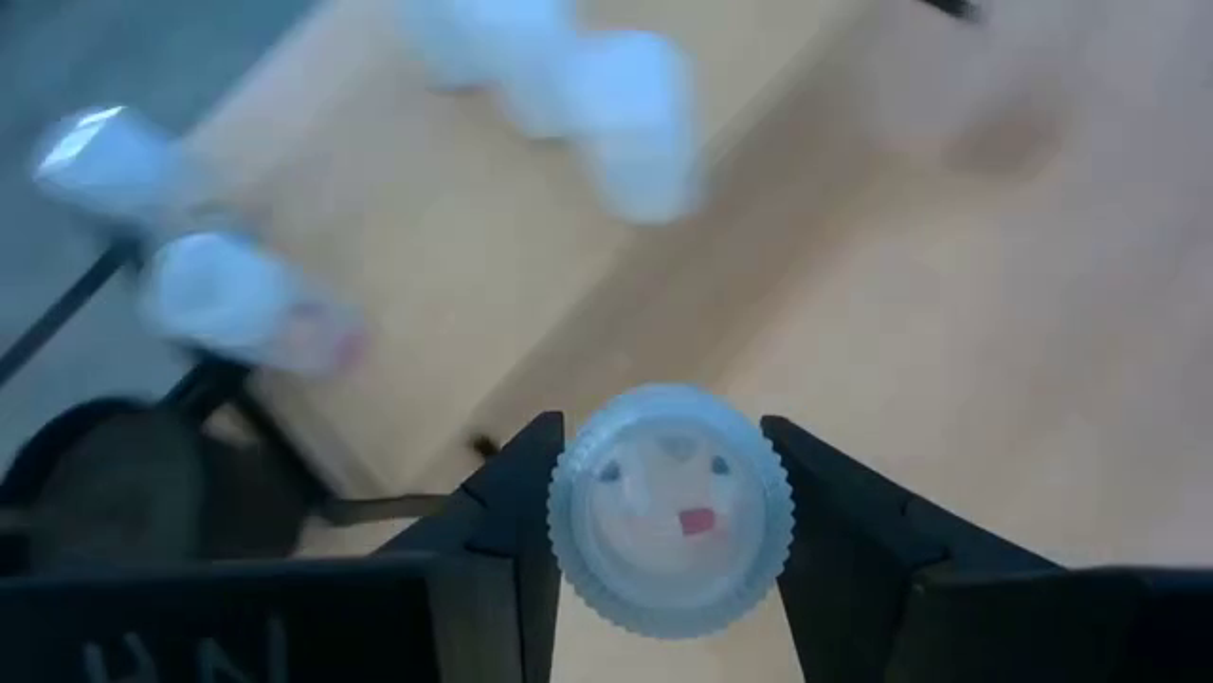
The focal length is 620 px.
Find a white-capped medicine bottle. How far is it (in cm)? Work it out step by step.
Position in the image: (668, 511)
Edges: (571, 442), (771, 586)
Size in pixels = sqrt((771 - 571)**2 + (586 - 442)**2) = 246 px
True size ~ 3.4 cm
Distance from the camera = focal length * true size / size in pixels = 620 * 3.4 / 246 = 8.6 cm
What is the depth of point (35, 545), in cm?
29.3
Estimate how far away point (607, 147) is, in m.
0.176
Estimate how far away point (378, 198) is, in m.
0.245
